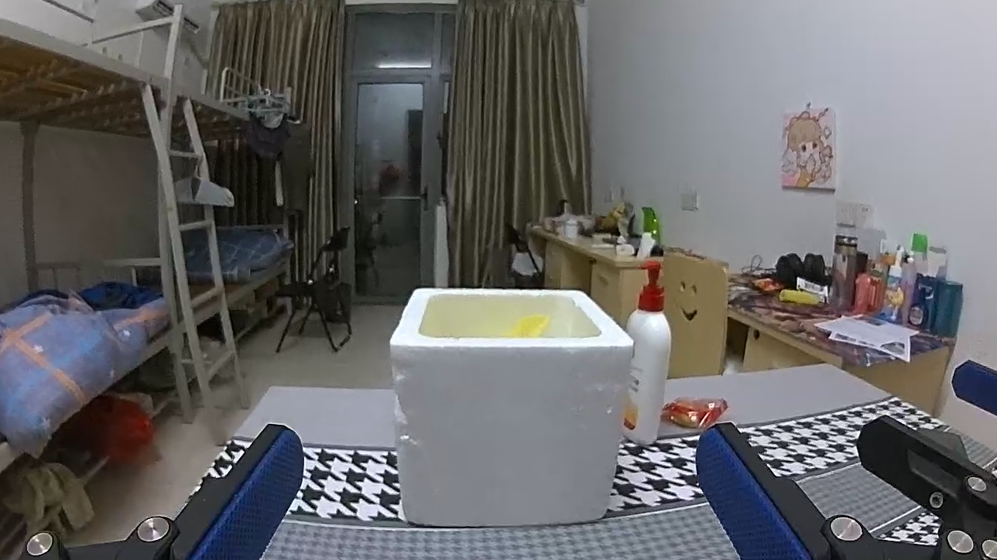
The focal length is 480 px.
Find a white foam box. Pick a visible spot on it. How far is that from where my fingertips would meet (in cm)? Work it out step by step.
Where the fingertips would meet: at (497, 412), depth ≈ 13.1 cm
White foam box: at (509, 428), depth ≈ 33.4 cm
Forward = object depth − fingertip depth = 33.4 − 13.1 = 20.3 cm
Right of the fingertips ≈ 0.8 cm
Down from the fingertips ≈ 6.6 cm
Straight-line distance = √(forward² + right² + down²) = √(20.3² + 0.8² + 6.6²) = 21.4 cm
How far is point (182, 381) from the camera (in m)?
1.746
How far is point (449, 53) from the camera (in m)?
3.778
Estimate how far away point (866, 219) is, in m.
1.206
